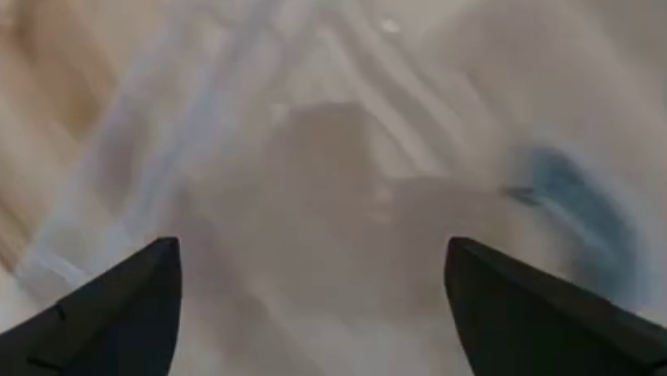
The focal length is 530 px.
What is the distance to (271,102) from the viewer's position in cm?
14.2

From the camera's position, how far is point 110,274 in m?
0.08

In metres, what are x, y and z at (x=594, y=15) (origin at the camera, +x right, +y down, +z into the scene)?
(0.067, -0.045, 0.143)

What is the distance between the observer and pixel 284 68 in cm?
14.1

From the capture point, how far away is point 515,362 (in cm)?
8.7

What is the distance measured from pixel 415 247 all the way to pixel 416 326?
22mm

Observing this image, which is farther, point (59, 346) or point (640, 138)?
point (640, 138)

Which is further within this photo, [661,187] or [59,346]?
[661,187]

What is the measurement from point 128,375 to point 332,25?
4.03 inches

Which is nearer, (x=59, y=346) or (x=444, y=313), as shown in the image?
(x=59, y=346)

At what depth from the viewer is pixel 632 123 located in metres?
0.15

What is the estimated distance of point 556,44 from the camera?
0.14 m

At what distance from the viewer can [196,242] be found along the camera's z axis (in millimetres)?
145

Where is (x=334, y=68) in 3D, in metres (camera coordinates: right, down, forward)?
(0.000, -0.032, 0.141)

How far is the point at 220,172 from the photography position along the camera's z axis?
0.14 meters

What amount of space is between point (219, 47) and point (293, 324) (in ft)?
0.26

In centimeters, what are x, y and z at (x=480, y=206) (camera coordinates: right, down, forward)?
(3.9, 0.5, 14.7)

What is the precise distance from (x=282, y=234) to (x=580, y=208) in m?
0.08

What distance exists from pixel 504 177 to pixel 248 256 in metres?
0.07

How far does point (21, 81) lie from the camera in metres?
0.14

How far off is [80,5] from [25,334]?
0.350 feet
